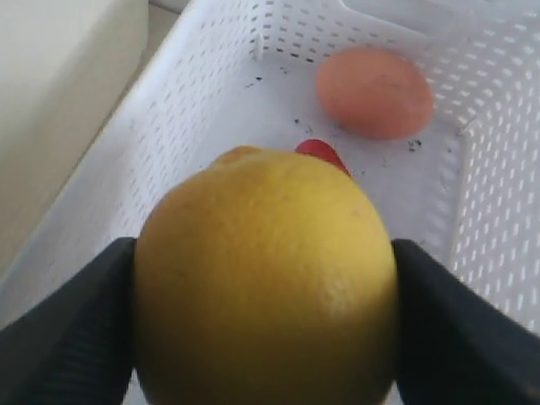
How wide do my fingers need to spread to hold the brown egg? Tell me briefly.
Somewhere near 0.054 metres.
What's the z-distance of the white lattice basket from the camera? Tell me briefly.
Maybe 0.226 metres.
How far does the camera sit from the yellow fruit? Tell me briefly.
It's roughly 0.084 metres from the lens.
